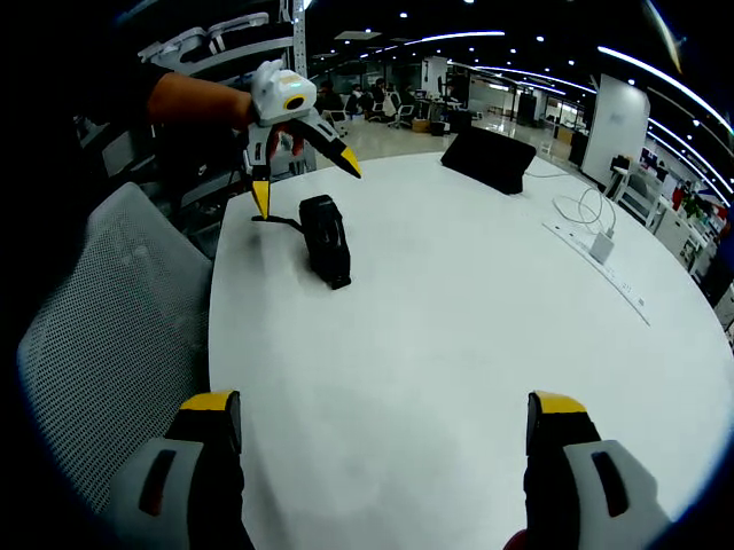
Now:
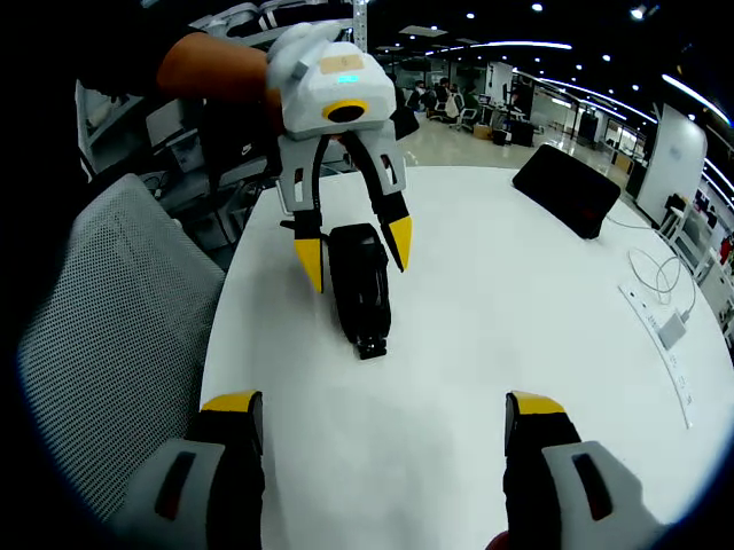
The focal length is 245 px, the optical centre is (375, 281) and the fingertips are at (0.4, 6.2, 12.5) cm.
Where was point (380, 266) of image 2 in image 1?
[337, 217]
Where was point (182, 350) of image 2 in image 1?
[180, 338]
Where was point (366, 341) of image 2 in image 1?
[334, 276]
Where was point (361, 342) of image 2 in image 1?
[331, 277]
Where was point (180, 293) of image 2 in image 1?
[175, 285]
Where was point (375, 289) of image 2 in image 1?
[336, 232]
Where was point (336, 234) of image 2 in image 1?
[303, 203]
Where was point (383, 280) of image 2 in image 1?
[340, 228]
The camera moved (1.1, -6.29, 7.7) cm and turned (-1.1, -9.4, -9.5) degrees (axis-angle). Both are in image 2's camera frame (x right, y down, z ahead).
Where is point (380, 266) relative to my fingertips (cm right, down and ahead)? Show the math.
In image 1: (337, 217)
Lens distortion: small
Corrected for the turn = (337, 217) rotated by (1.1, 9.4, 9.5) degrees = (389, 210)
Disparity in y = 210 - 266 = -56 px
Pixels from centre = 210 - 281 = -71 px
Depth = (focal length * move down - pixels from centre * move ahead) / disparity = (245 * (-6.29) - (-71) * 7.7) / (-56) = (-1541.05 - (-546.7)) / (-56) = -994.35 / (-56) = 17.8 cm
Right of the camera = (x - centre x) * depth / focal length = (380 - 375) * 17.8 / 245 = 0.4 cm
Down from the camera = (y - centre y) * depth / focal length = (266 - 281) * 17.8 / 245 = -1.1 cm
From the fingertips = (right, down, depth) - fingertips = (0.4, -1.1, 17.8) - (0.4, 6.2, 12.5) = (0.0, -7.3, 5.3) cm
Between the fingers? no
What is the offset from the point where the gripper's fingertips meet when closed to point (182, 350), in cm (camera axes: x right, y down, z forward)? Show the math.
In image 1: (180, 338)
Lens distortion: too large to triangulate
Depth: about 19.9 cm
Right of the camera: about -21.1 cm
Down from the camera: about 7.5 cm
From the fingertips = (right, down, depth) - fingertips = (-21.1, 7.5, 19.9) - (0.4, 6.2, 12.5) = (-21.5, 1.3, 7.4) cm
Between the fingers? no
